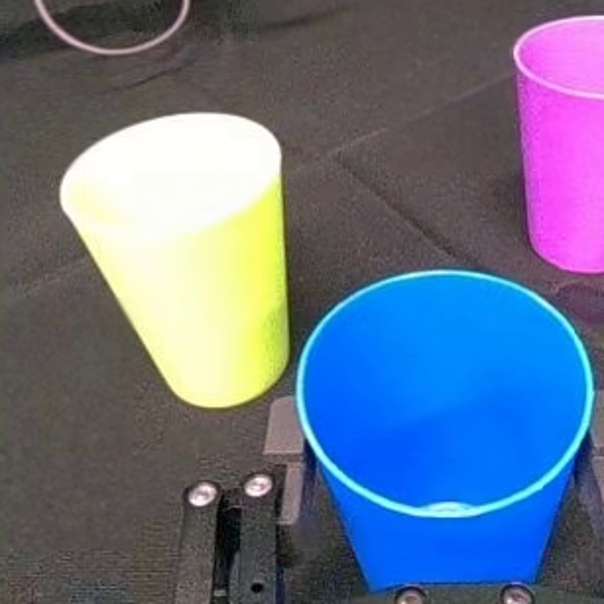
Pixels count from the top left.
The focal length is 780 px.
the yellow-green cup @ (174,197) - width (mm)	53
